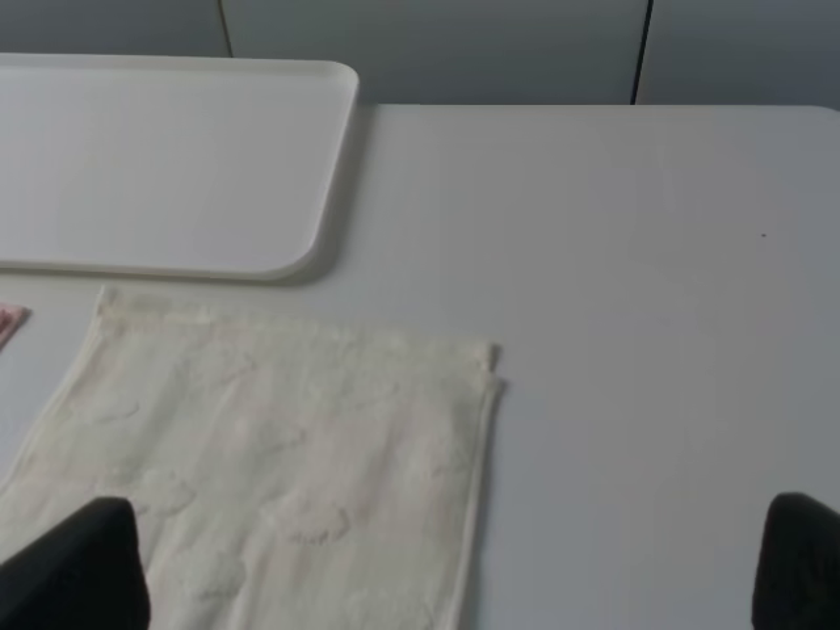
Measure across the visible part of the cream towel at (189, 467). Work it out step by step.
Physical size ≈ 24.9 cm
Endpoints: (24, 445), (475, 507)
Size in pixels = √((475 − 24)² + (507 − 445)²) = 455 px
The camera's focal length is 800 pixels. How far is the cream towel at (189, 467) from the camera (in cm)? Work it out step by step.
Distance = focal length × physical size / size in pixels = 800 × 24.9 / 455 = 43.8 cm
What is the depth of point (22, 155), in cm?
62.9
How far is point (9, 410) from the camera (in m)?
0.46
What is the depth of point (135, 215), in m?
0.58
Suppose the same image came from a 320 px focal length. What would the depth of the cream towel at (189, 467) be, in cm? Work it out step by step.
Distance = focal length × physical size / size in pixels = 320 × 24.9 / 455 = 17.5 cm
